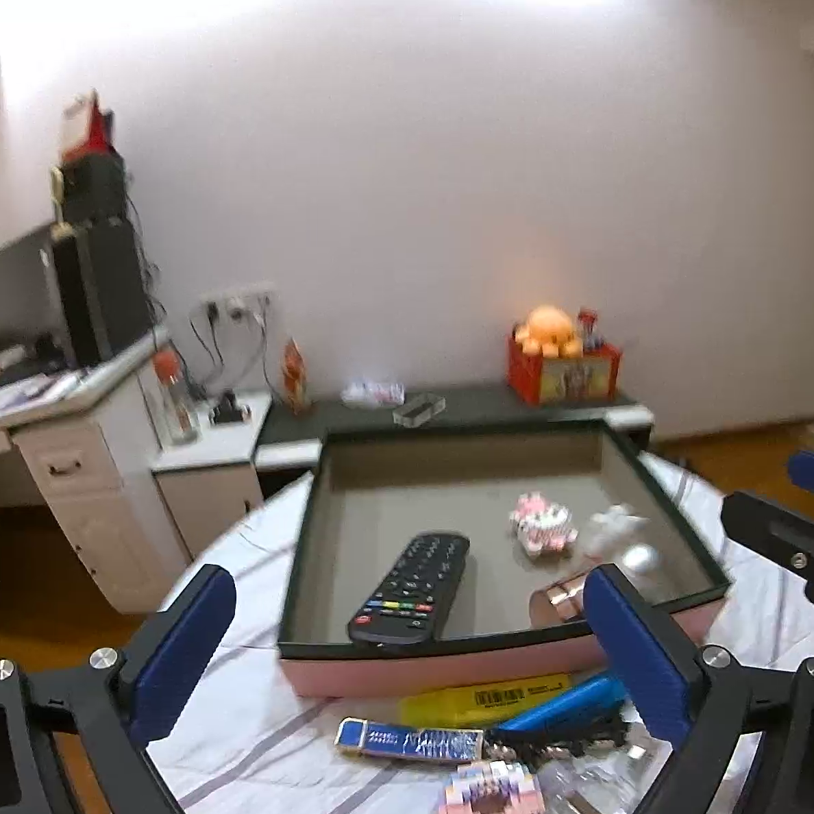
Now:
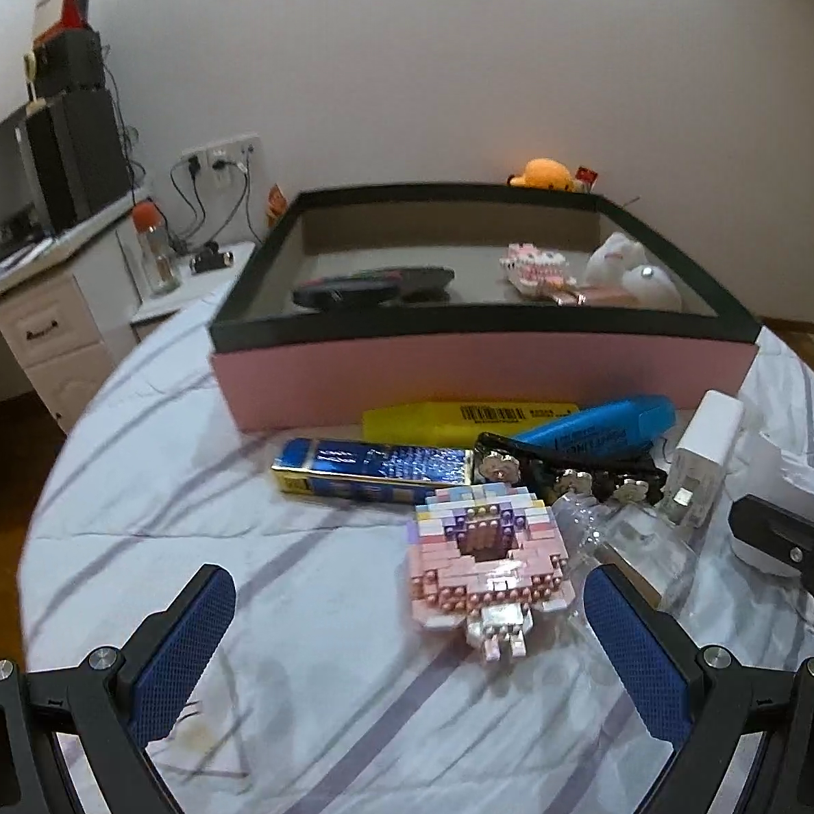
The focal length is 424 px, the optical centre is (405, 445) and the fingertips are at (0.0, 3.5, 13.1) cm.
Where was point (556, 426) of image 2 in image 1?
[546, 708]
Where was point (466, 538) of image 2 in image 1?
[477, 803]
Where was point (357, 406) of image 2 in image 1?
[394, 691]
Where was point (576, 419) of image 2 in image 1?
[562, 700]
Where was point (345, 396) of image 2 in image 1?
[384, 683]
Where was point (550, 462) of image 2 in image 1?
[538, 742]
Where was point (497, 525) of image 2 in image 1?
[498, 792]
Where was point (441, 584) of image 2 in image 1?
out of view
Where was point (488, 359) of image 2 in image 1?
[497, 664]
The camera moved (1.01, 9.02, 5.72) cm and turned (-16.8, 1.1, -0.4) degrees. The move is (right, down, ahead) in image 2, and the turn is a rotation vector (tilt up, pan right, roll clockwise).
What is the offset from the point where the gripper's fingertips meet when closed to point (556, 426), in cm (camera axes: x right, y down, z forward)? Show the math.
In image 1: (546, 708)
Lens distortion: too large to triangulate
Estimated depth ≈ 16.4 cm
Right of the camera ≈ 6.1 cm
Down from the camera ≈ -0.8 cm
Offset = (right, down, depth) - fingertips = (6.1, -0.8, 16.4) - (0.0, 3.5, 13.1) = (6.1, -4.3, 3.3) cm
Between the fingers? no
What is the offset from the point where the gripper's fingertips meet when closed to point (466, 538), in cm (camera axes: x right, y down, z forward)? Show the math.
In image 1: (477, 803)
Lens distortion: too large to triangulate
Estimated depth ≈ 12.8 cm
Right of the camera = (x - centre x) × depth / focal length = (466 - 405) × 12.8 / 424 = 1.8 cm
Down from the camera = (y - centre y) × depth / focal length = (538 - 445) × 12.8 / 424 = 2.8 cm
Offset = (right, down, depth) - fingertips = (1.8, 2.8, 12.8) - (0.0, 3.5, 13.1) = (1.8, -0.7, -0.3) cm
Between the fingers? yes
